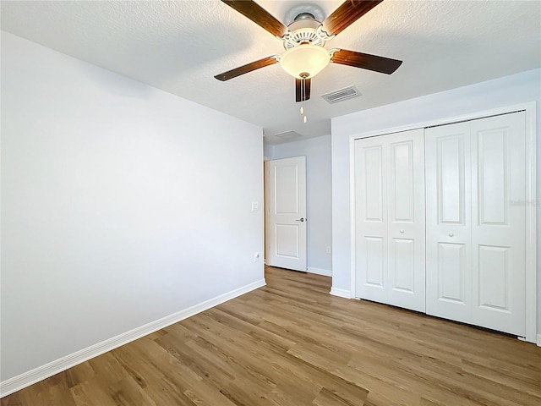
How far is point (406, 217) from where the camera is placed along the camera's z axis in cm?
267

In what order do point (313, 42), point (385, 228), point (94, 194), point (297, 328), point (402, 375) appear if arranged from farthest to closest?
point (385, 228), point (297, 328), point (94, 194), point (402, 375), point (313, 42)

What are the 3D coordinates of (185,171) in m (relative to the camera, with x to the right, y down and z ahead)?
(-0.96, -0.36, 2.62)

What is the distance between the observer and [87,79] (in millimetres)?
1918

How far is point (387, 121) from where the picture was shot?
2.77 m

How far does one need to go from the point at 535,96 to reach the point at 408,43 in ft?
4.58

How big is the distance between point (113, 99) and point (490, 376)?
3.67m

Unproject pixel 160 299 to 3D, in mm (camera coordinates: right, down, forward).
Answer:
(-1123, 986, 2361)

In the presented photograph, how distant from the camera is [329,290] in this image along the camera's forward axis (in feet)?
10.8

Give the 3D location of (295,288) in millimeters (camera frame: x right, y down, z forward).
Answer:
(364, 1252, 3383)

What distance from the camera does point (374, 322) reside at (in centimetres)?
240

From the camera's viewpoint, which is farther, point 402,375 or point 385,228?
point 385,228

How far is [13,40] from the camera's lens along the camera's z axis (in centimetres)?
159

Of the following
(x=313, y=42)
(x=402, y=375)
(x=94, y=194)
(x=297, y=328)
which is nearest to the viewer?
(x=313, y=42)

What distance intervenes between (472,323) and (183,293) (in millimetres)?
2977

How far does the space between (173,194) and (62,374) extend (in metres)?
1.65

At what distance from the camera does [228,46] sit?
67.1 inches

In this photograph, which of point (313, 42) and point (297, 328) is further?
point (297, 328)

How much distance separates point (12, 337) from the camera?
1562 mm

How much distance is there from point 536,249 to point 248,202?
3007mm

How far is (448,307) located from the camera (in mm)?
2420

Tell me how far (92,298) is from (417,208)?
3270 mm
